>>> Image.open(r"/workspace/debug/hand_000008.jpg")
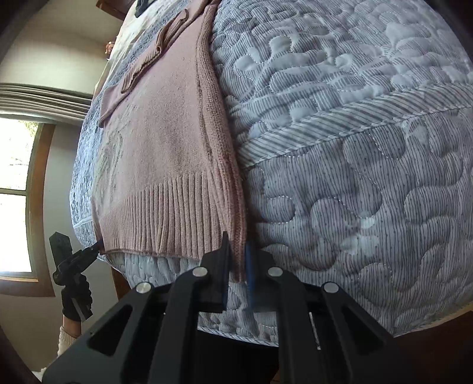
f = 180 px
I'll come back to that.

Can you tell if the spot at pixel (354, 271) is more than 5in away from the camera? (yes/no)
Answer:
No.
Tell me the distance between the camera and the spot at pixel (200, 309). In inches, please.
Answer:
It's roughly 2.5in from the lens.
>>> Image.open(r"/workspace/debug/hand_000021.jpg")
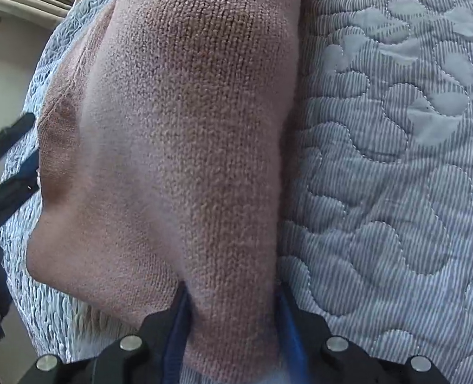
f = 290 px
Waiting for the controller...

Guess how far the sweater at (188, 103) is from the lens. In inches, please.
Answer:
I'd say 3.9in.
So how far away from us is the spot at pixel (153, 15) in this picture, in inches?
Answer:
The spot at pixel (153, 15) sits about 3.8in away.
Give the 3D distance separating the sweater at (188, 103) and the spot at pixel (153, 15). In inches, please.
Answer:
roughly 1.8in
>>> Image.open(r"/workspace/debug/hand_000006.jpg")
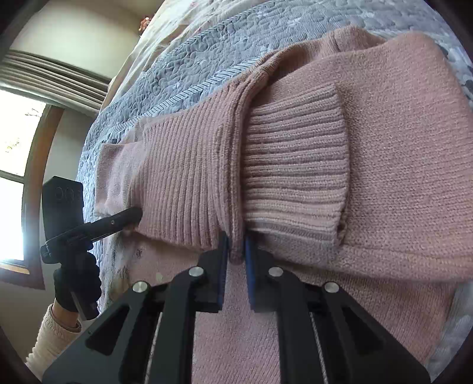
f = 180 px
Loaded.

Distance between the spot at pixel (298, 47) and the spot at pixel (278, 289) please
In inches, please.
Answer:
approx 7.0in
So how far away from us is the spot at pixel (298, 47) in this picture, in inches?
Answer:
That's 4.4in.
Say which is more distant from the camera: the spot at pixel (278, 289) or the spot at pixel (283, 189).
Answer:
The spot at pixel (283, 189) sits farther back.
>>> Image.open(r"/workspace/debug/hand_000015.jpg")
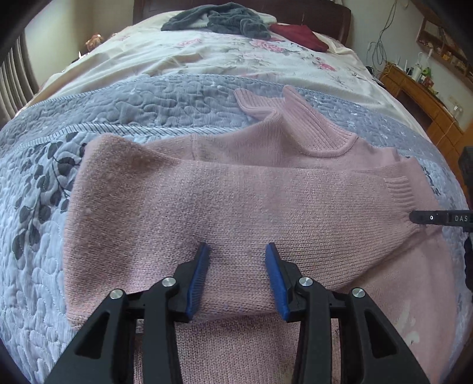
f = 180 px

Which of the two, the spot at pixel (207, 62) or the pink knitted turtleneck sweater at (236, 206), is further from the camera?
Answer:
The farther one is the spot at pixel (207, 62).
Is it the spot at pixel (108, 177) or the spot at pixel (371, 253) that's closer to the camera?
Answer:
The spot at pixel (108, 177) is the nearer one.
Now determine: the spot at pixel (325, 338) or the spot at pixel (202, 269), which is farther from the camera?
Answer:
That's the spot at pixel (202, 269).
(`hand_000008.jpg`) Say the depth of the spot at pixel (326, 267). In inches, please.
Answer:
3.3in, roughly.
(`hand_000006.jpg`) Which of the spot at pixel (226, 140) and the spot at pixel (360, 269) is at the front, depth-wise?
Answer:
The spot at pixel (360, 269) is closest.
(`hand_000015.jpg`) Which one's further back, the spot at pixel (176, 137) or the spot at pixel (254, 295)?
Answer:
The spot at pixel (176, 137) lies farther out.
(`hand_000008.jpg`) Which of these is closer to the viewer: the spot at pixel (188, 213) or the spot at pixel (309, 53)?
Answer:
That would be the spot at pixel (309, 53).
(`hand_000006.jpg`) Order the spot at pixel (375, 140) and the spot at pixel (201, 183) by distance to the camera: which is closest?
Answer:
The spot at pixel (375, 140), it seems.
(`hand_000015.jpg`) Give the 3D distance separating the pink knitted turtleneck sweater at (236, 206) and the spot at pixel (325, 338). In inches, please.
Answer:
It comes to 4.2in.
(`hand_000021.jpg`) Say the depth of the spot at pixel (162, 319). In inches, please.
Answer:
Around 3.4in.
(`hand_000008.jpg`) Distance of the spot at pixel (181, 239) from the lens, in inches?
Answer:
Somewhere near 6.0in.
